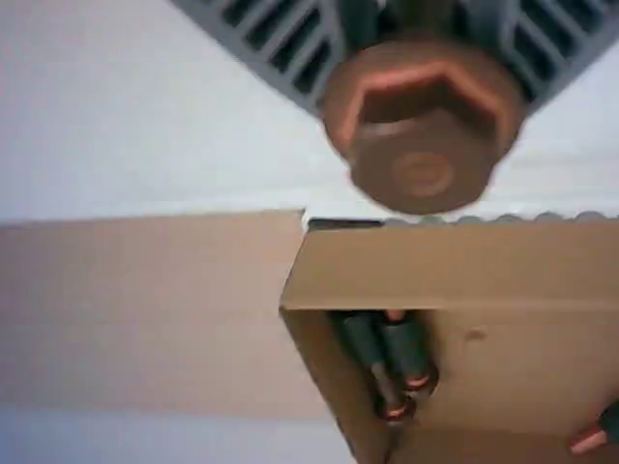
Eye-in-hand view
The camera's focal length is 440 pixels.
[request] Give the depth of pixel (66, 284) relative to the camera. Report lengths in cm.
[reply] About 26.1cm
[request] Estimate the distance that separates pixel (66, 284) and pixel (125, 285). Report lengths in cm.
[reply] About 3.5cm
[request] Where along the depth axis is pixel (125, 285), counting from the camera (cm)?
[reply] About 26.1cm
